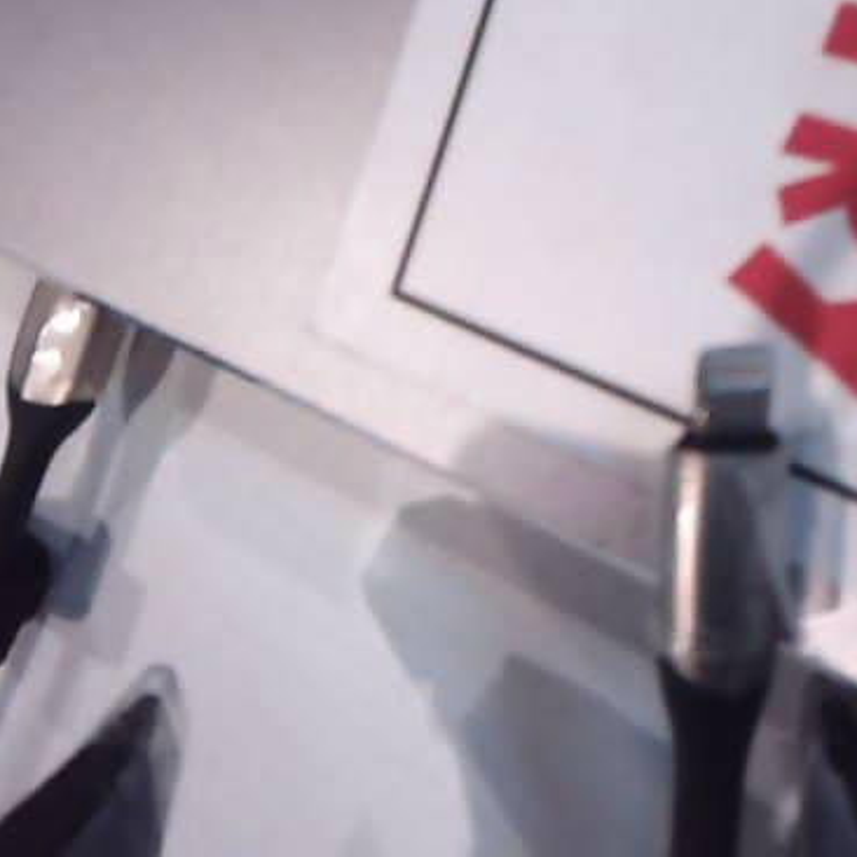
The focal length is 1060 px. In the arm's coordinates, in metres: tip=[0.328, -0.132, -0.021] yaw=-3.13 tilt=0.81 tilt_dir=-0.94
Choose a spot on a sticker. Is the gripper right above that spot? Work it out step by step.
Sticker: pixel (841, 85)
Going straight down, the gripper lands at: (611, 672)
Gap right in the image ~ 0.033 m
Gap up in the image ~ 0.056 m
Image right, in the arm's axes = (cos(yaw), sin(yaw)) = (cos(-3.13), sin(-3.13)) = (-1.000, -0.012)
Image up, in the arm's axes = (-sin(yaw), cos(yaw)) = (0.012, -1.000)
Move = gap right * image right + gap up * image up = 0.033 * (-1.000, -0.012) + 0.056 * (0.012, -1.000) = (-0.032, -0.056) m
Target = tip + move = (0.328, -0.132) + (-0.032, -0.056) = (0.296, -0.188) m
Length of the move = sqrt((-0.032)**2 + (-0.056)**2) = 0.064 m
Lined up (within 0.02 m)? 0.064 >= 0.02, so no
